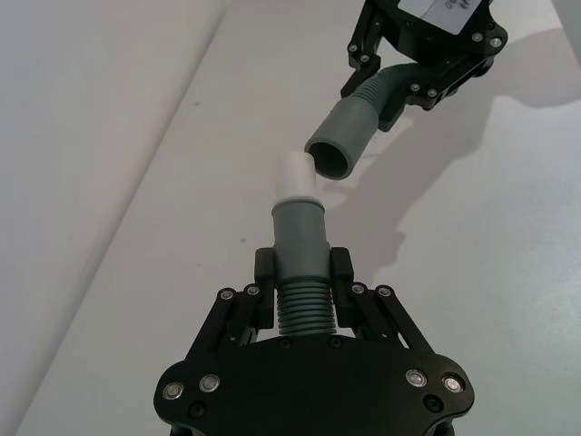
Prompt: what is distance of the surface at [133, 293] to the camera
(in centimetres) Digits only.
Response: 31.0

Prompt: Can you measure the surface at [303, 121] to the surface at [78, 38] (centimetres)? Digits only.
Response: 26.8

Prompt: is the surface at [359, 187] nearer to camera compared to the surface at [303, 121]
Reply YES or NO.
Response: YES

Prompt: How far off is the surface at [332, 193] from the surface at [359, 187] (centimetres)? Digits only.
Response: 2.7

